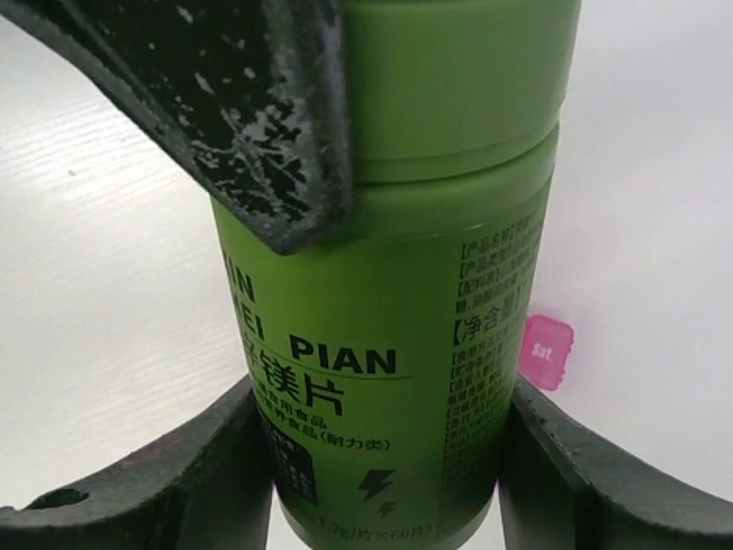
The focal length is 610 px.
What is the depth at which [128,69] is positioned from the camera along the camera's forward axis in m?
0.06

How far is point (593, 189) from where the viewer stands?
1.238 feet

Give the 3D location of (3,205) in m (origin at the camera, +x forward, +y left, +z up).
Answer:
(0.362, 0.206, 0.039)

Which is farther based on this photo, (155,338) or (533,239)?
(155,338)

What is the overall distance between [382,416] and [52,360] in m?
0.32

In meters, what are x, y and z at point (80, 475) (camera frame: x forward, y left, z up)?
(0.341, 0.157, -0.111)

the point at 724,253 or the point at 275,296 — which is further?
the point at 724,253

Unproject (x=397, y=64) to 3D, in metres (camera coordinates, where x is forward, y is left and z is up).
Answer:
(0.059, -0.003, 0.020)

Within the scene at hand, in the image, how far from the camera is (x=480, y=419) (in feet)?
0.33

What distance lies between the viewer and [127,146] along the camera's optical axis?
37.0cm

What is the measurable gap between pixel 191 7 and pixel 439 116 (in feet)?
0.08

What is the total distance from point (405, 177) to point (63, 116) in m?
0.36

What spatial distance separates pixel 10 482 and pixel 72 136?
197 millimetres

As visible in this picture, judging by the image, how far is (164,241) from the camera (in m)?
0.36

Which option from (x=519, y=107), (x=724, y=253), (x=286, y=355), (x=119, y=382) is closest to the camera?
(x=519, y=107)

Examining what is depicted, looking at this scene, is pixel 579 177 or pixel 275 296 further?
pixel 579 177

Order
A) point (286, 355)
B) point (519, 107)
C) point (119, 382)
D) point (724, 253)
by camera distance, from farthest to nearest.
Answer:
point (724, 253) > point (119, 382) > point (286, 355) > point (519, 107)

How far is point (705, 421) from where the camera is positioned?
1.176 ft

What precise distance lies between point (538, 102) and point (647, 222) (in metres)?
0.35

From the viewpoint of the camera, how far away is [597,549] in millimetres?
67

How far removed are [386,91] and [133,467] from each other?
0.206ft

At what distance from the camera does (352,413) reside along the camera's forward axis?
0.09 m

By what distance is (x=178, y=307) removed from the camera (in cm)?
35.7
